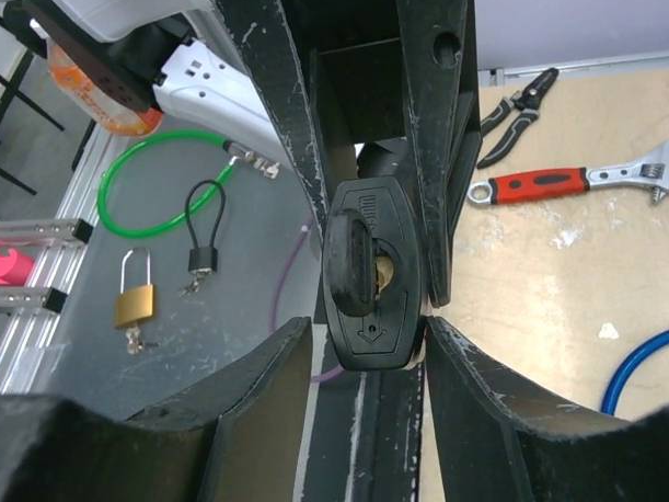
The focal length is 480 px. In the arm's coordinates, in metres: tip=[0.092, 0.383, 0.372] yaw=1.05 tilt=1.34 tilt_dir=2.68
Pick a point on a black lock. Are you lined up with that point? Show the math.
Black lock: at (375, 272)
Going straight down, the gripper lands at: (366, 329)
Gap right in the image ≈ 0.010 m
Gap up in the image ≈ 0.005 m
Image right, in the arm's axes = (cos(yaw), sin(yaw)) = (cos(1.05), sin(1.05)) = (0.498, 0.867)
Image up, in the arm's axes = (-sin(yaw), cos(yaw)) = (-0.867, 0.498)
Move = gap right * image right + gap up * image up = 0.010 * (0.498, 0.867) + 0.005 * (-0.867, 0.498) = (0.001, 0.011) m
New position = tip + move = (0.092, 0.383) + (0.001, 0.011) = (0.093, 0.394) m
Distance to move = sqrt(0.001^2 + 0.011^2) = 0.011 m
Lined up (within 0.02 m)? 0.011 < 0.02, so yes
